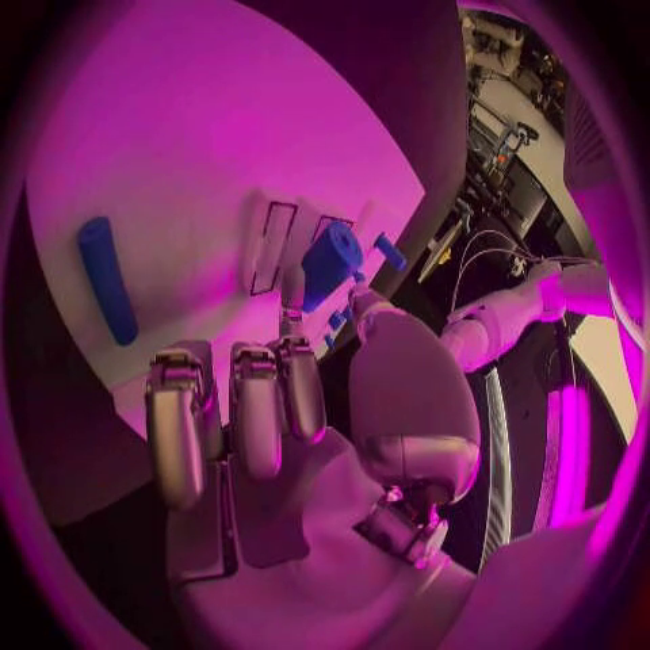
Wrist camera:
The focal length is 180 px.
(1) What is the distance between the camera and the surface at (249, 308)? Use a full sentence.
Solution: Seen from the camera, the surface at (249, 308) lies at a depth of 14.6 centimeters.
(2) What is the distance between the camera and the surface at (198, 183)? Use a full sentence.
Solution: Seen from the camera, the surface at (198, 183) lies at a depth of 6.1 centimeters.
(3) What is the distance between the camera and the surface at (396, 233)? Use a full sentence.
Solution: Seen from the camera, the surface at (396, 233) lies at a depth of 26.7 centimeters.
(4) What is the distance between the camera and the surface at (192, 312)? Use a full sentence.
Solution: Seen from the camera, the surface at (192, 312) lies at a depth of 10.4 centimeters.
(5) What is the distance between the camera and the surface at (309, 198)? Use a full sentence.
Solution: Seen from the camera, the surface at (309, 198) lies at a depth of 11.4 centimeters.
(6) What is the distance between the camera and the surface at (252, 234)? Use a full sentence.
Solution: Seen from the camera, the surface at (252, 234) lies at a depth of 10.0 centimeters.
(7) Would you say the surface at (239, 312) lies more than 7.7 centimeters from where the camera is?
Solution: Yes
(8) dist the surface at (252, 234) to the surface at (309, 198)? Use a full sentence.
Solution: Measured point to point, the surface at (252, 234) and the surface at (309, 198) are 4.5 centimeters apart.
